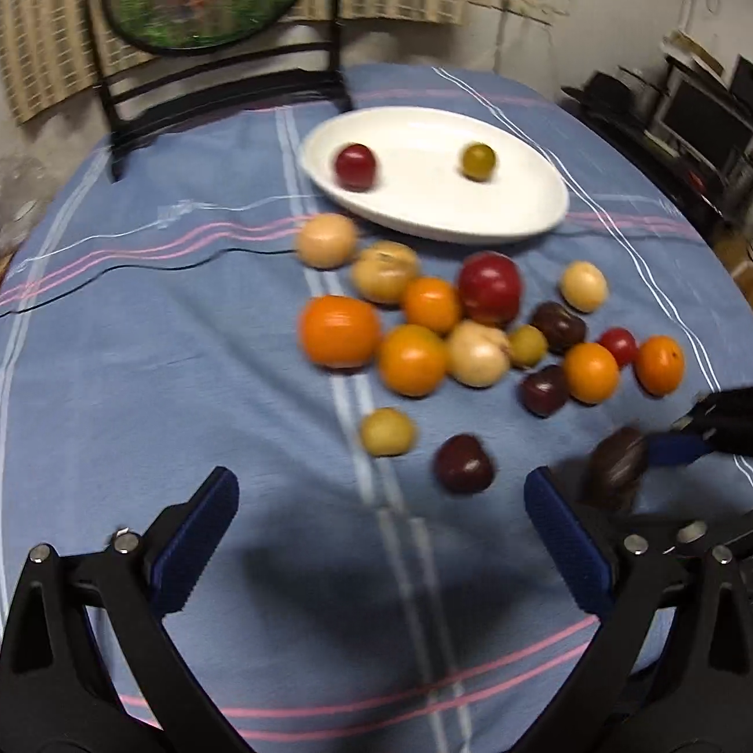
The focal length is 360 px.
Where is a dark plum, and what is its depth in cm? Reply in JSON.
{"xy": [464, 463], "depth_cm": 16.4}
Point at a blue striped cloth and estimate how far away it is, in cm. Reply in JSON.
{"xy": [147, 377], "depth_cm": 19.6}
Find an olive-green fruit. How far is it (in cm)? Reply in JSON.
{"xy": [478, 160], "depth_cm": 29.3}
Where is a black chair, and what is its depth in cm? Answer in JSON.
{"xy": [222, 95], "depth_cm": 36.2}
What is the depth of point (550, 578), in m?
0.15
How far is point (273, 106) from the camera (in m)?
0.42
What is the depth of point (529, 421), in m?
0.20
